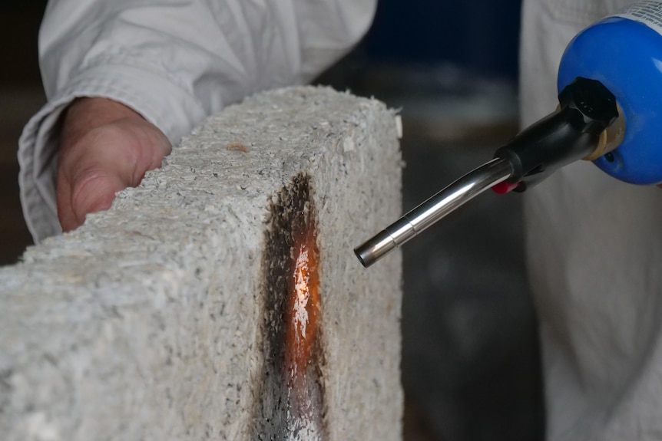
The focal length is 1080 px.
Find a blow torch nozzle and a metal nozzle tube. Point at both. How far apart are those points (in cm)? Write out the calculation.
Blow torch nozzle: pixel (518, 160), depth ≈ 68.7 cm
Metal nozzle tube: pixel (434, 210), depth ≈ 65.7 cm
Gap in the image plane ≈ 6.5 cm
Depth gap = 68.7 - 65.7 = 3.0 cm
Straight-line distance = √(gap in the image plane² + depth gap²) = √(6.5² + 3.0²) = 7.2 cm
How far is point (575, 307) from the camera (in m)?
1.02
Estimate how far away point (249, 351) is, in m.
0.64
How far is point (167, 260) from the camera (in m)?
0.56
